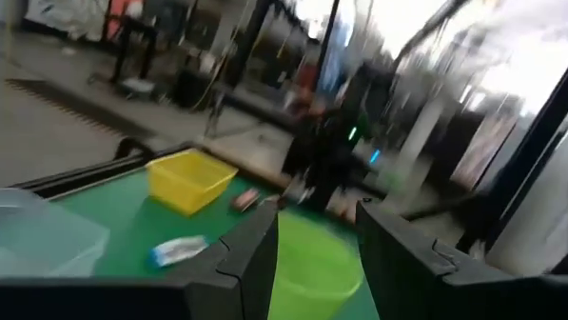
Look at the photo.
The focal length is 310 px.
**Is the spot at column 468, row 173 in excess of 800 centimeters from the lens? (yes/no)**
No.

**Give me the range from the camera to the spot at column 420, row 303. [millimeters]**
63 millimeters.

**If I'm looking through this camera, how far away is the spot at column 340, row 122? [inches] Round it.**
22 inches.

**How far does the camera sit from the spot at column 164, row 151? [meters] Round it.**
0.71 meters.

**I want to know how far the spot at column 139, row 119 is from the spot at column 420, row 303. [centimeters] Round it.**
384 centimeters.

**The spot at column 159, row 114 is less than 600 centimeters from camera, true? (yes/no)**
Yes.

